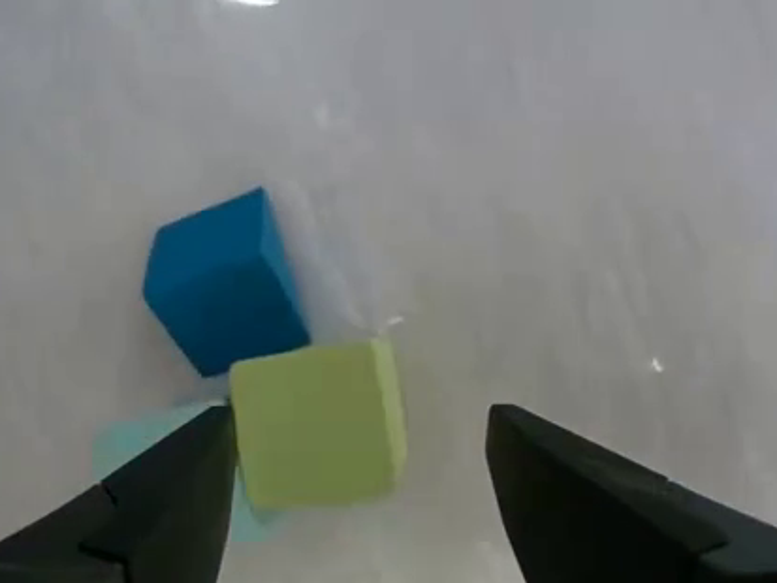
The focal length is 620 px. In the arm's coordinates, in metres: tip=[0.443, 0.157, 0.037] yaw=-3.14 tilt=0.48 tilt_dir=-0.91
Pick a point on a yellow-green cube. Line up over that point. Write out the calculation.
Yellow-green cube: pixel (317, 424)
Going straight down, the gripper lands at: (383, 440)
Offset right in the picture ≈ -0.012 m
Offset up in the picture ≈ 0.002 m
Picture right, in the arm's axes = (cos(yaw), sin(yaw)) = (cos(-3.14), sin(-3.14)) = (-1.000, -0.002)
Picture up, in the arm's axes = (-sin(yaw), cos(yaw)) = (0.002, -1.000)
Move = offset right × picture right + offset up × picture up = -0.012 × (-1.000, -0.002) + 0.002 × (0.002, -1.000) = (0.012, -0.002) m
Target = tip + move = (0.443, 0.157) + (0.012, -0.002) = (0.455, 0.155) m
Length of the move = √(0.012² + (-0.002)²) = 0.012 m
Already lined up (within 0.02 m)? 0.012 < 0.02, so yes
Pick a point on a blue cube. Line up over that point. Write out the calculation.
Blue cube: pixel (219, 281)
Going straight down, the gripper lands at: (383, 440)
Offset right in the picture ≈ -0.040 m
Offset up in the picture ≈ 0.031 m
Picture right, in the arm's axes = (cos(yaw), sin(yaw)) = (cos(-3.14), sin(-3.14)) = (-1.000, -0.002)
Picture up, in the arm's axes = (-sin(yaw), cos(yaw)) = (0.002, -1.000)
Move = offset right × picture right + offset up × picture up = -0.040 × (-1.000, -0.002) + 0.031 × (0.002, -1.000) = (0.040, -0.031) m
Target = tip + move = (0.443, 0.157) + (0.040, -0.031) = (0.483, 0.126) m
Length of the move = √(0.040² + (-0.031)²) = 0.051 m
Already lined up (within 0.02 m)? 0.051 ≥ 0.02, so no
